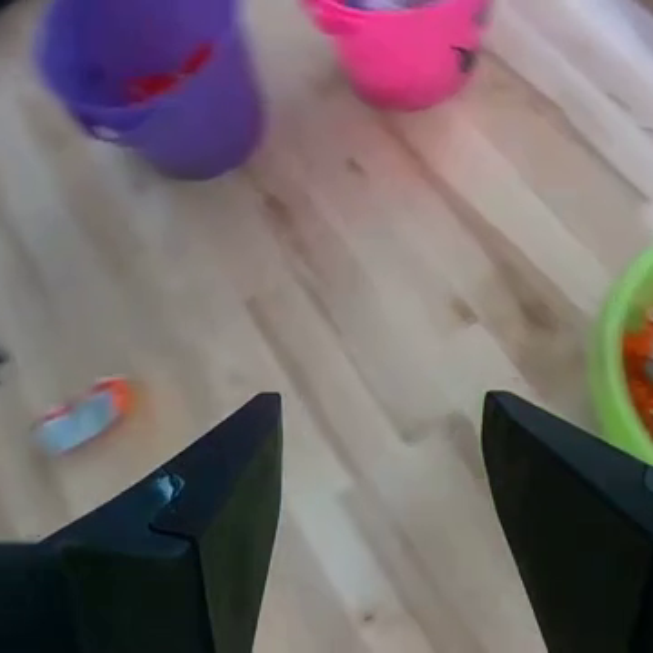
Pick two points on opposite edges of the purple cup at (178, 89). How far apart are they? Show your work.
Real span ~ 13.6 cm
Edges: (51, 89), (256, 89)
Span in pixels = 256 - 51 = 205 px
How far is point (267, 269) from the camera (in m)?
0.44
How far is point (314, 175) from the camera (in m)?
0.46
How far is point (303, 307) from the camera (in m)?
0.43
